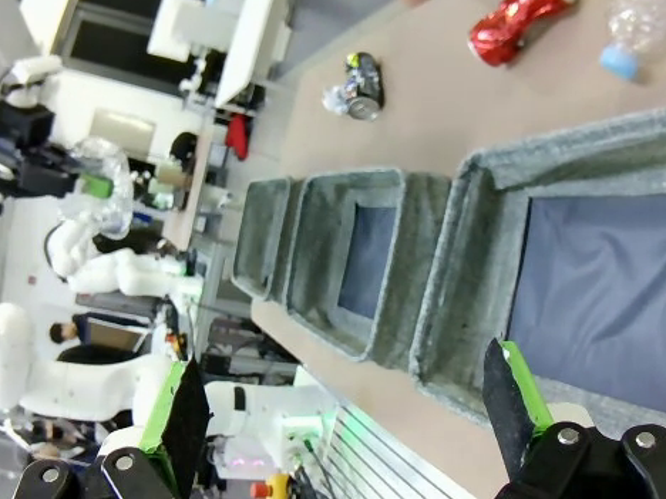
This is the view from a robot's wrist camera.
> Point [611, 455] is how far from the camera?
Point [611, 455] sits about 9.9 cm away.
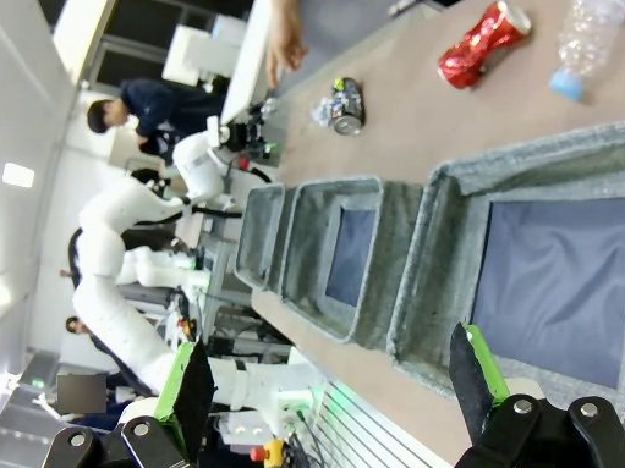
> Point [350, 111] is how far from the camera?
Point [350, 111] sits about 79.3 cm away.
